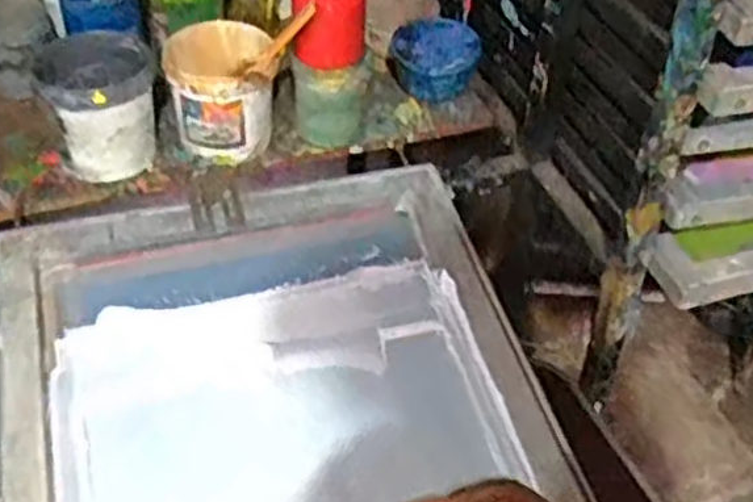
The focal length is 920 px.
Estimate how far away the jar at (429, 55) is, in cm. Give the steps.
Endpoints: (388, 53), (481, 53)
True size ≈ 12.0 cm
Size in the image = 481 − 388 = 93 px
Distance from the camera = focal length × true size / size in the image = 920 × 12.0 / 93 = 118.7 cm
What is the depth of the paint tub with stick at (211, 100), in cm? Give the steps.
Endpoints: (221, 19), (221, 164)
True size ≈ 16.6 cm
Size in the image = 164 − 19 = 145 px
Distance from the camera = focal length × true size / size in the image = 920 × 16.6 / 145 = 105.3 cm
